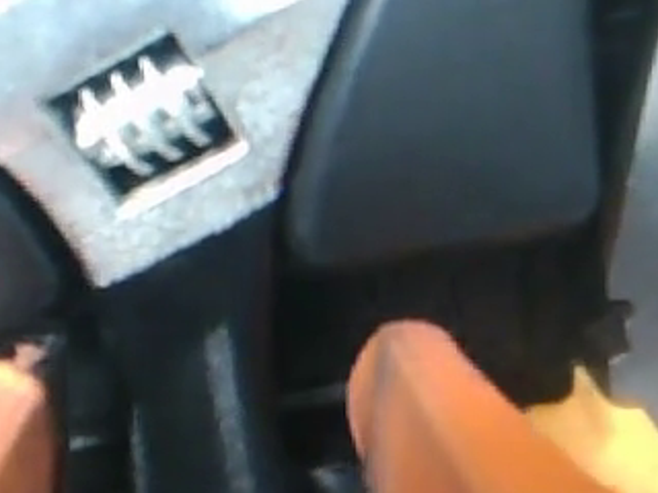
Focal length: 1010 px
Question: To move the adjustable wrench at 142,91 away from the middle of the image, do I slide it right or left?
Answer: left

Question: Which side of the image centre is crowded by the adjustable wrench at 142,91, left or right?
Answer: left

